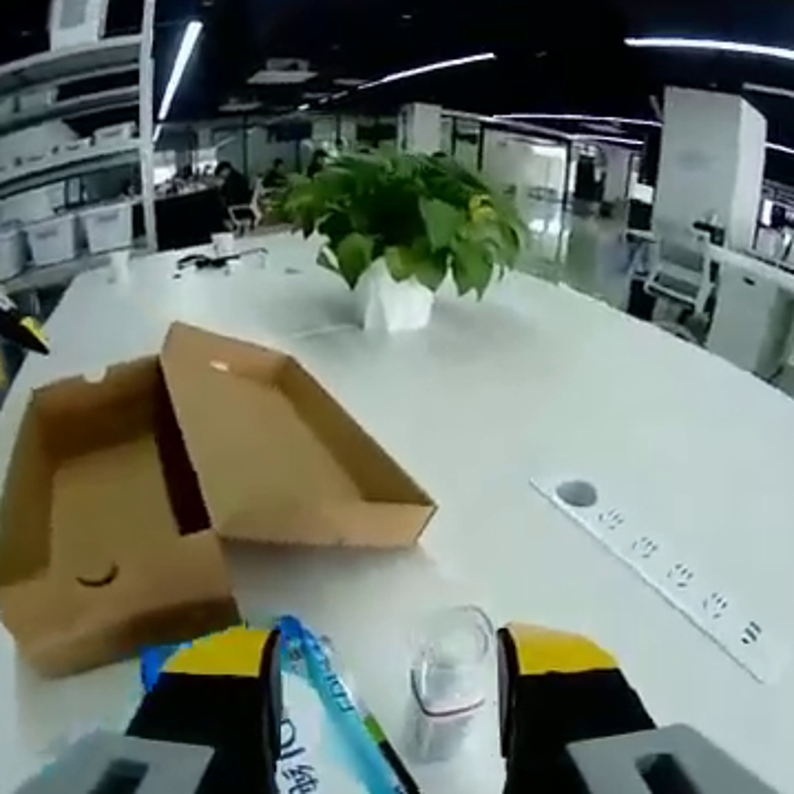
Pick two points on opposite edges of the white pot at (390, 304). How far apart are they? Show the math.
Actual size ≈ 13.1 cm
Edges: (356, 285), (425, 324)
Size in the image = √((425 - 356)² + (324 - 285)²) = 79 px
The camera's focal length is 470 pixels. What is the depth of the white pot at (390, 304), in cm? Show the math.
Depth = focal length × actual size / size in the image = 470 × 13.1 / 79 = 77.9 cm
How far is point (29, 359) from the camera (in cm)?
68.8
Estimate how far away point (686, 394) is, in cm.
59.2
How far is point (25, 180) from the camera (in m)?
1.73
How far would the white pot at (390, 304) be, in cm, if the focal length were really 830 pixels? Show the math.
Depth = focal length × actual size / size in the image = 830 × 13.1 / 79 = 137.6 cm
